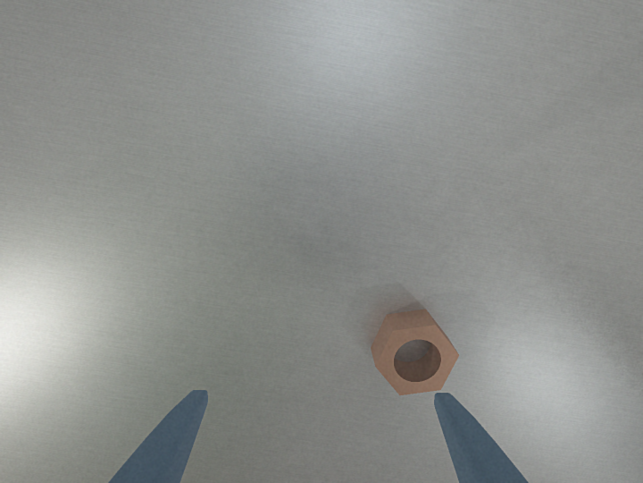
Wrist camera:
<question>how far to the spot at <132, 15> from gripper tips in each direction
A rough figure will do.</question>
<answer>left by 9 cm, up by 13 cm, forward by 11 cm</answer>
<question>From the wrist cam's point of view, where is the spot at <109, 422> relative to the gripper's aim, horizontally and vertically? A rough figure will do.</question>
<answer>left by 13 cm, down by 9 cm</answer>
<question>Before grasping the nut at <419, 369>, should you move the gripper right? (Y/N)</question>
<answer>Y</answer>
